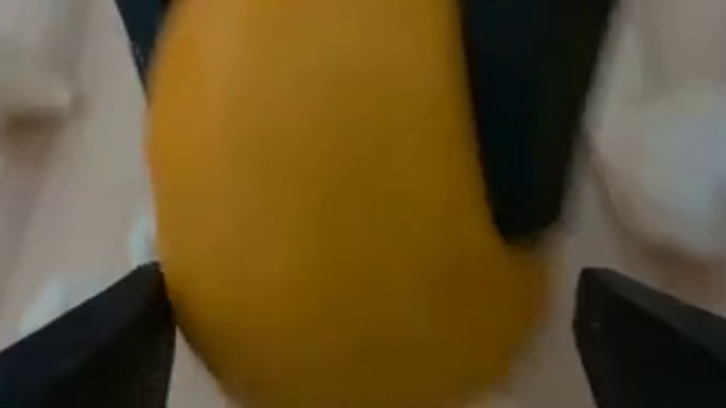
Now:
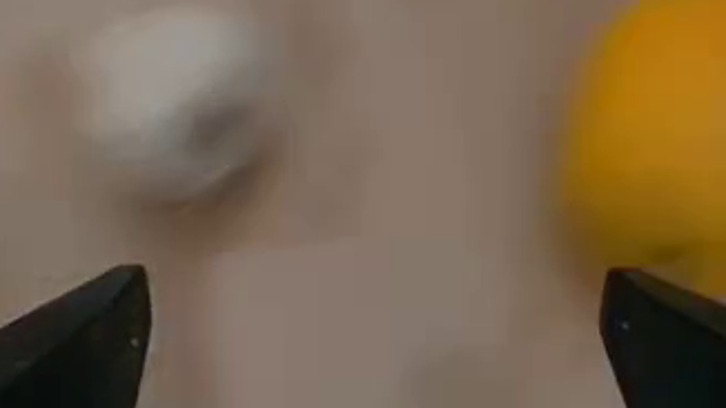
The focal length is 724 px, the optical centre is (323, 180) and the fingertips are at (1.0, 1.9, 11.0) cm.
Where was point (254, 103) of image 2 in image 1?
out of view
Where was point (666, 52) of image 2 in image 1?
out of view
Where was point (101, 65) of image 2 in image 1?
[638, 142]
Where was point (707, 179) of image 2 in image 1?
out of view
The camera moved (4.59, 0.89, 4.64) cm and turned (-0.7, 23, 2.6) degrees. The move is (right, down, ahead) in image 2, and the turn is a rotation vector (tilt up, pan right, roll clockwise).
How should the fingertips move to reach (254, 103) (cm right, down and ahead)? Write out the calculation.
Same point in image 1: out of view, so can't triangulate
Depth: about 17.4 cm
Right of the camera = (x - centre x) * depth / focal length = (254 - 323) * 17.4 / 724 = -1.7 cm
Down from the camera = (y - centre y) * depth / focal length = (103 - 180) * 17.4 / 724 = -1.9 cm
Offset = (right, down, depth) - fingertips = (-1.7, -1.9, 17.4) - (1.0, 1.9, 11.0) = (-2.7, -3.8, 6.4) cm
Would closing now pinch that exact spot? no
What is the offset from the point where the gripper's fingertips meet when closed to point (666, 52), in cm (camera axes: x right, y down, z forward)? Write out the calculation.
Same point in image 1: out of view, so can't triangulate
Depth: about 14.7 cm
Right of the camera = (x - centre x) * depth / focal length = (666 - 323) * 14.7 / 724 = 7.0 cm
Down from the camera = (y - centre y) * depth / focal length = (52 - 180) * 14.7 / 724 = -2.6 cm
Offset = (right, down, depth) - fingertips = (7.0, -2.6, 14.7) - (1.0, 1.9, 11.0) = (6.0, -4.5, 3.7) cm
Would closing now pinch that exact spot? no
